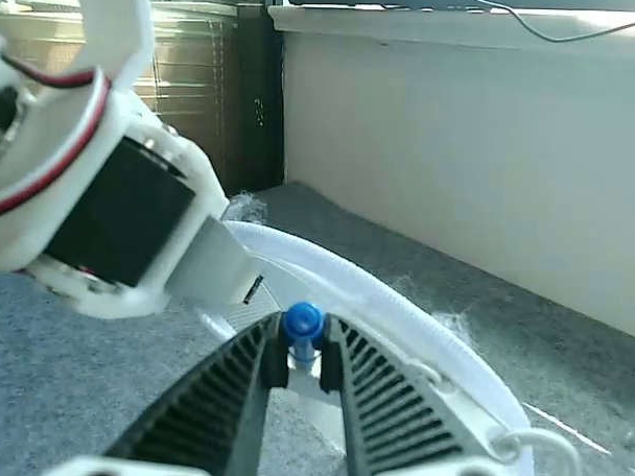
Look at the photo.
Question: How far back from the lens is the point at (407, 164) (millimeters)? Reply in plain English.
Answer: Measured from the camera, the point at (407, 164) is 589 millimetres away.

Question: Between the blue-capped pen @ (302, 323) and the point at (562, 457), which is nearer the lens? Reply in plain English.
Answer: From the camera's viewpoint, the closer of the point at (562, 457) and the blue-capped pen @ (302, 323) is the blue-capped pen @ (302, 323).

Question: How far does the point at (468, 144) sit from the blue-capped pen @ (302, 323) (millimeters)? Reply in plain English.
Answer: Between the blue-capped pen @ (302, 323) and the point at (468, 144), the distance is 444 millimetres.

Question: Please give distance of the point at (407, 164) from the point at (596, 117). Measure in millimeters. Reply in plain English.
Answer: The point at (407, 164) and the point at (596, 117) are 225 millimetres apart.

